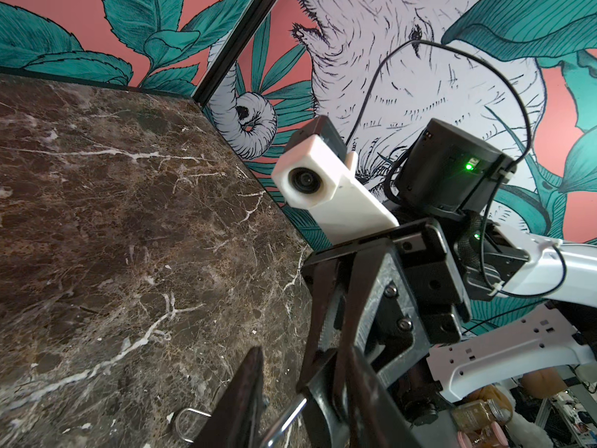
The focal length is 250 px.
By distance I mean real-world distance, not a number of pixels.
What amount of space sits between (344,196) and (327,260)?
0.044 metres

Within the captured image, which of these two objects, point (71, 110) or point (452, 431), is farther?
point (452, 431)

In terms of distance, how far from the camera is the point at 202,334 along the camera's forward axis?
33.5 centimetres

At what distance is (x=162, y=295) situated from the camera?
1.068 ft

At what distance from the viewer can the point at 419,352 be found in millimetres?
146

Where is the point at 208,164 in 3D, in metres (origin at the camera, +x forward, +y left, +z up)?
(0.553, 0.200, 0.123)

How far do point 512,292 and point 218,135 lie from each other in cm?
65.3

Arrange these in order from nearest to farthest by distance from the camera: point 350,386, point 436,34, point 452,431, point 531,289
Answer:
point 350,386
point 531,289
point 436,34
point 452,431

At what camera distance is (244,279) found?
44.3 centimetres

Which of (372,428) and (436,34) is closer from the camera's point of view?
(372,428)

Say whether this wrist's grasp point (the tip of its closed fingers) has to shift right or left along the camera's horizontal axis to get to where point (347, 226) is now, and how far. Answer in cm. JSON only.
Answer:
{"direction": "right", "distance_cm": 3.4}

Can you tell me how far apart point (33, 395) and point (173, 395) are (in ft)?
0.369

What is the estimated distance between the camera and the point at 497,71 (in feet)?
1.637

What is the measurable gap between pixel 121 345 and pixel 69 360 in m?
0.040

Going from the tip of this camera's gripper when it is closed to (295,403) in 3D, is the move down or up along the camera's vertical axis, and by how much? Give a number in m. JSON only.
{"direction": "down", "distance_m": 0.019}

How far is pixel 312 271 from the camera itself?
0.183m

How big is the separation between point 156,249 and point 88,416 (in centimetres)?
18.0

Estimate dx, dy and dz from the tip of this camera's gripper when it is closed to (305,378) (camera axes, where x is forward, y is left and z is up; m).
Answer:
(0.020, -0.002, -0.017)

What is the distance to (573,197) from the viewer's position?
54.0 cm

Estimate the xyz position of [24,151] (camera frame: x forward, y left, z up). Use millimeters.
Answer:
(300, 327, 81)

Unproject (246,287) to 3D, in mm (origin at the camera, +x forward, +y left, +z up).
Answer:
(436, 90, -101)

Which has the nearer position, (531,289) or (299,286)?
(531,289)

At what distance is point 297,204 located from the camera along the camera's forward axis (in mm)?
155

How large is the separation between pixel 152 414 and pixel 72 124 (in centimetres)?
38.0

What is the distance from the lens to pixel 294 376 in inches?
16.00

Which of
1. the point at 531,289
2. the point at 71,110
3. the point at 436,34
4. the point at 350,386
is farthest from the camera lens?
the point at 436,34

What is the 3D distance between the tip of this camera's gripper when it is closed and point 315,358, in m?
0.032
